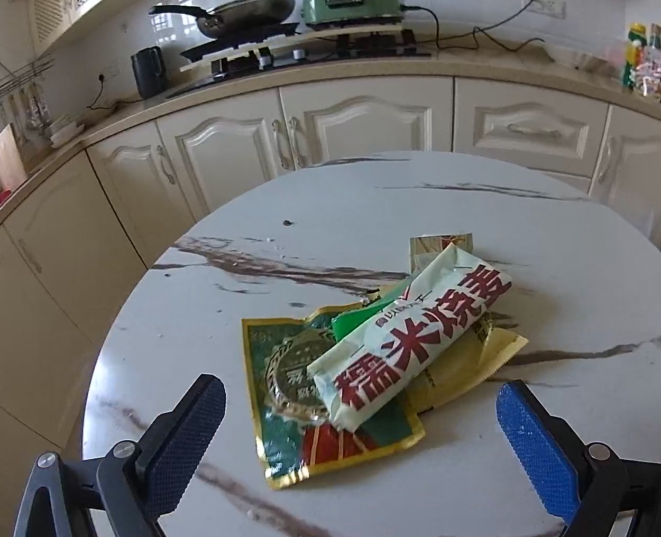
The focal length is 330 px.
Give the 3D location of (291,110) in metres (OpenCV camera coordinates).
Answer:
(-0.104, -0.390, 0.761)

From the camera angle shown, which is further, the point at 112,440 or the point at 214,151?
the point at 214,151

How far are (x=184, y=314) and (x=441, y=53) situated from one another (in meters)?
0.874

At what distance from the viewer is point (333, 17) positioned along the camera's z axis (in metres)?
0.653

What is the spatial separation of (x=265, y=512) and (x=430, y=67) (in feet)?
2.592

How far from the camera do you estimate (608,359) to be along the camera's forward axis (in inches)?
6.83

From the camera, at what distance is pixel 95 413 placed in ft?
0.683

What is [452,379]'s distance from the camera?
186mm

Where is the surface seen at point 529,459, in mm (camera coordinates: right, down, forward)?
(59, 58, 76)

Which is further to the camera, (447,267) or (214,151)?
(214,151)

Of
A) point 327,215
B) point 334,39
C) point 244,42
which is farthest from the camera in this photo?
point 334,39

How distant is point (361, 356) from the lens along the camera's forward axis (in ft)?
0.588

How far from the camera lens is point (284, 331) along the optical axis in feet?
0.791

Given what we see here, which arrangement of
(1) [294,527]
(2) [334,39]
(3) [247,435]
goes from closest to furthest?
(1) [294,527], (3) [247,435], (2) [334,39]

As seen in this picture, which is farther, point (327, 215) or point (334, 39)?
point (334, 39)

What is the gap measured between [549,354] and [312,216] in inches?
10.32

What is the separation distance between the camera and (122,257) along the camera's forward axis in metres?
1.202

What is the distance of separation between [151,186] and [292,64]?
0.616 m

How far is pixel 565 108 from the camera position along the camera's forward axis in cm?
59.3

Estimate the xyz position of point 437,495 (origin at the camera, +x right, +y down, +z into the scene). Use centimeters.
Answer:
(5.5, 12.2, 14.3)

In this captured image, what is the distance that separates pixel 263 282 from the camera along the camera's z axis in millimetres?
290

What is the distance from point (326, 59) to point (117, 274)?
43.30 inches

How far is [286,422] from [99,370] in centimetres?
19.3
